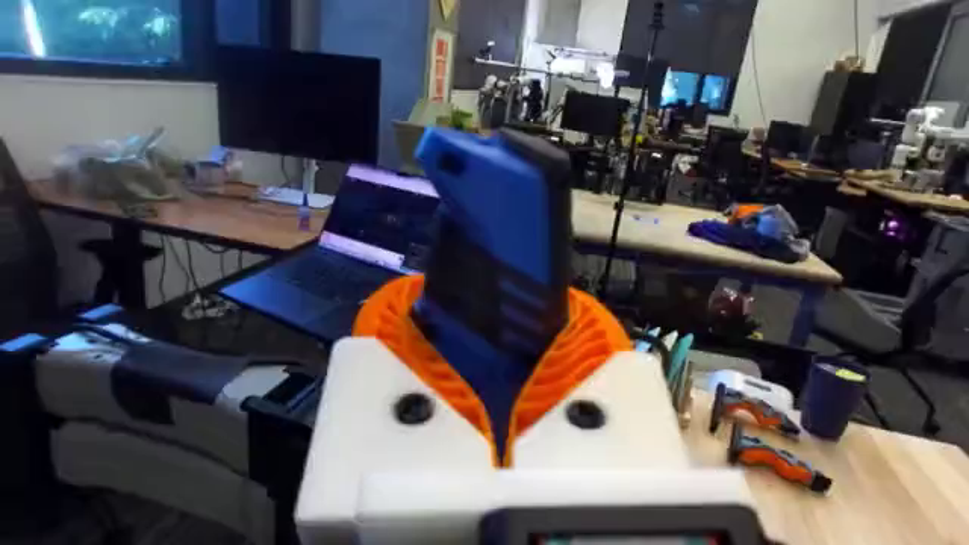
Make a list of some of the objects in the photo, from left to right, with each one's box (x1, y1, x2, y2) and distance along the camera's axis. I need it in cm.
- black office chair: [0, 139, 59, 338]; 156.4 cm
- clear plastic bag: [53, 127, 186, 201]; 169.0 cm
- black monitor: [215, 47, 380, 164]; 185.3 cm
- laptop: [221, 165, 439, 341]; 114.9 cm
- black monitor: [560, 91, 630, 138]; 498.5 cm
- purple cloth: [687, 220, 801, 263]; 232.2 cm
- black office chair: [693, 126, 757, 209]; 601.9 cm
- orange black tool: [710, 383, 801, 438]; 81.1 cm
- orange black tool: [728, 422, 833, 494]; 69.5 cm
- black monitor: [766, 121, 813, 156]; 609.7 cm
- dark blue mug: [801, 356, 871, 441]; 76.5 cm
- black office chair: [815, 263, 969, 436]; 305.2 cm

